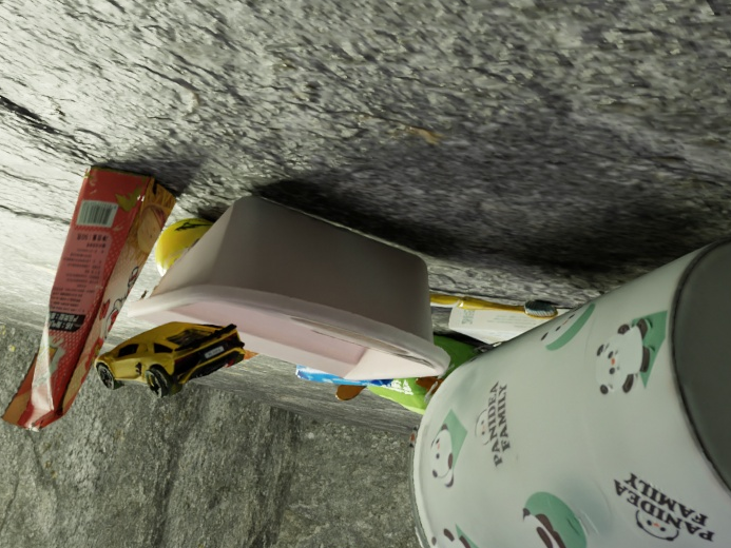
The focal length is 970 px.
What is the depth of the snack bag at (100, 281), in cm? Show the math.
Endpoints: (138, 174), (13, 425)
Physical size ≈ 21.7 cm
Apparent size = √((138 − 13)² + (425 − 174)²) = 280 px
Distance = focal length × physical size ÷ apparent size = 970 × 21.7 ÷ 280 = 75.2 cm
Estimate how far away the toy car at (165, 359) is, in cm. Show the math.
Endpoints: (108, 388), (235, 326)
Physical size ≈ 10.8 cm
Apparent size = √((235 − 108)² + (388 − 326)²) = 141 px
Distance = focal length × physical size ÷ apparent size = 970 × 10.8 ÷ 141 = 74.3 cm
